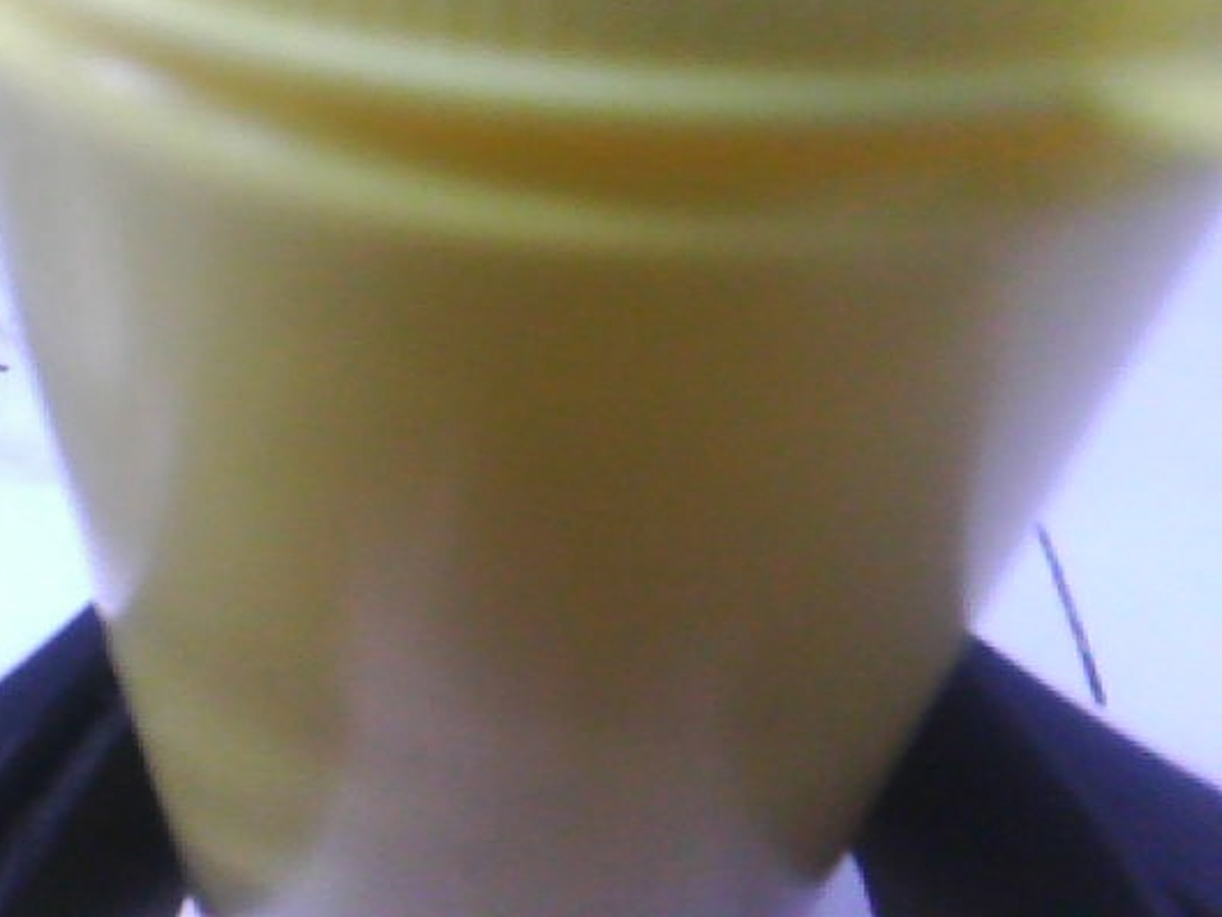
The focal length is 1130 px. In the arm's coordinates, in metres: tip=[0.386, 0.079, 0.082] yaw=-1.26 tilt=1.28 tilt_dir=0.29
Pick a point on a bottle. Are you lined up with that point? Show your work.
Bottle: at (530, 340)
Where the gripper would land, going straight down: (505, 648)
Gap right in the picture ~ -0.001 m
Gap up in the picture ~ -0.010 m, after correcting for the viewing angle (in raw pixels, the point is above the landing spot)
Picture right, in the arm's axes = (cos(yaw), sin(yaw)) = (cos(-1.26), sin(-1.26)) = (0.306, -0.952)
Picture up, in the arm's axes = (-sin(yaw), cos(yaw)) = (0.952, 0.306)
Move = gap right * picture right + gap up * picture up = -0.001 * (0.306, -0.952) + (-0.010) * (0.952, 0.306) = (-0.010, -0.002) m
Target = tip + move = (0.386, 0.079) + (-0.010, -0.002) = (0.376, 0.077) m
Distance to move = sqrt((-0.010)**2 + (-0.002)**2) = 0.010 m
Lined up (within 0.02 m)? 0.010 < 0.02, so yes
